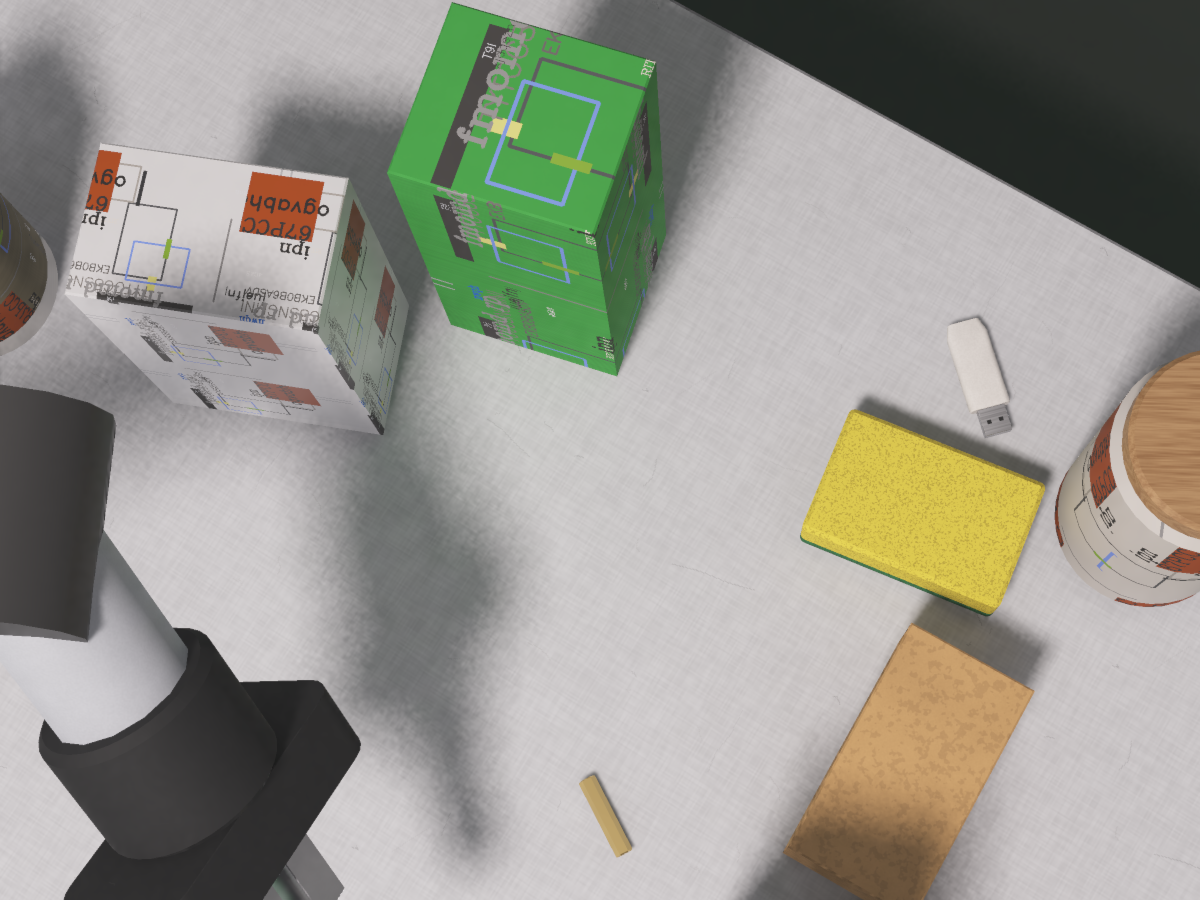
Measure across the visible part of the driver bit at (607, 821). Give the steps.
Physical size ≈ 3.4 cm
Endpoints: (586, 778), (624, 853)
Apparent size = √((624 - 586)² + (853 - 778)²) = 84 px
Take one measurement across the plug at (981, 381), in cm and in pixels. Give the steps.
Physical size ≈ 5.2 cm
Endpoints: (962, 322), (998, 434)
Apparent size = √((998 - 962)² + (434 - 322)²) = 118 px
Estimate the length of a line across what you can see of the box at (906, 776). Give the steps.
Physical size ≈ 10.3 cm
Endpoints: (845, 888), (973, 657)
Apparent size = √((973 - 845)² + (888 - 657)²) = 264 px
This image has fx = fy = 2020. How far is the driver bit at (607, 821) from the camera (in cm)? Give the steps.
Distance from the camera = focal length × physical size / apparent size = 2020 × 3.4 / 84 = 81.8 cm
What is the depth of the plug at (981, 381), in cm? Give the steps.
Distance from the camera = focal length × physical size / apparent size = 2020 × 5.2 / 118 = 89.0 cm
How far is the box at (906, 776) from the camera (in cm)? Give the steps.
Distance from the camera = focal length × physical size / apparent size = 2020 × 10.3 / 264 = 78.8 cm
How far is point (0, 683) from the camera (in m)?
0.873
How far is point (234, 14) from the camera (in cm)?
94.0
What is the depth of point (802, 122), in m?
0.914
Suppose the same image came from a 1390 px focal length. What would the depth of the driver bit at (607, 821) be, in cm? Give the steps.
Distance from the camera = focal length × physical size / apparent size = 1390 × 3.4 / 84 = 56.3 cm
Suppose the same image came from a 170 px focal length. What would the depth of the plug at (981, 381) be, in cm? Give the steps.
Distance from the camera = focal length × physical size / apparent size = 170 × 5.2 / 118 = 7.5 cm
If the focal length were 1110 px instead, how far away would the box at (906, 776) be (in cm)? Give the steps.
Distance from the camera = focal length × physical size / apparent size = 1110 × 10.3 / 264 = 43.3 cm
